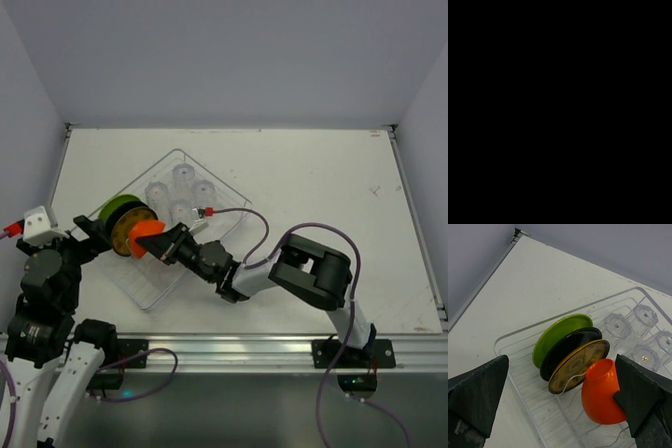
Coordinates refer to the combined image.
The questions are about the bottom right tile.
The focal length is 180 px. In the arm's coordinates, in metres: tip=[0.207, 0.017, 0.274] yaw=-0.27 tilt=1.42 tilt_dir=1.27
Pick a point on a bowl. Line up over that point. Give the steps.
Bowl: at (604, 393)
Going straight down, the gripper lands at: (531, 420)
Offset right in the image ≈ 0.087 m
Offset up in the image ≈ 0.014 m
Image right, in the arm's axes = (cos(yaw), sin(yaw)) = (cos(-0.27), sin(-0.27)) = (0.964, -0.267)
Image up, in the arm's axes = (-sin(yaw), cos(yaw)) = (0.267, 0.964)
Move = offset right × image right + offset up × image up = 0.087 × (0.964, -0.267) + 0.014 × (0.267, 0.964) = (0.088, -0.010) m
New position = tip + move = (0.207, 0.017) + (0.088, -0.010) = (0.295, 0.007) m
Length of the move = √(0.088² + (-0.010)²) = 0.089 m
Lined up to begin with (within 0.02 m)? 0.089 ≥ 0.02, so no
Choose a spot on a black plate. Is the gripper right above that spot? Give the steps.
Black plate: at (567, 351)
Going straight down, the gripper lands at: (531, 420)
Offset right in the image ≈ 0.040 m
Offset up in the image ≈ 0.094 m
Image right, in the arm's axes = (cos(yaw), sin(yaw)) = (cos(-0.27), sin(-0.27)) = (0.964, -0.267)
Image up, in the arm's axes = (-sin(yaw), cos(yaw)) = (0.267, 0.964)
Move = offset right × image right + offset up × image up = 0.040 × (0.964, -0.267) + 0.094 × (0.267, 0.964) = (0.064, 0.080) m
New position = tip + move = (0.207, 0.017) + (0.064, 0.080) = (0.271, 0.097) m
Length of the move = √(0.064² + 0.080²) = 0.102 m
Lined up (within 0.02 m)? 0.102 ≥ 0.02, so no
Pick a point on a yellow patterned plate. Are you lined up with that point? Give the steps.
Yellow patterned plate: at (579, 367)
Going straight down, the gripper lands at: (531, 420)
Offset right in the image ≈ 0.078 m
Offset up in the image ≈ 0.090 m
Image right, in the arm's axes = (cos(yaw), sin(yaw)) = (cos(-0.27), sin(-0.27)) = (0.964, -0.267)
Image up, in the arm's axes = (-sin(yaw), cos(yaw)) = (0.267, 0.964)
Move = offset right × image right + offset up × image up = 0.078 × (0.964, -0.267) + 0.090 × (0.267, 0.964) = (0.099, 0.066) m
New position = tip + move = (0.207, 0.017) + (0.099, 0.066) = (0.306, 0.083) m
Length of the move = √(0.099² + 0.066²) = 0.119 m
Lined up (within 0.02 m)? 0.119 ≥ 0.02, so no
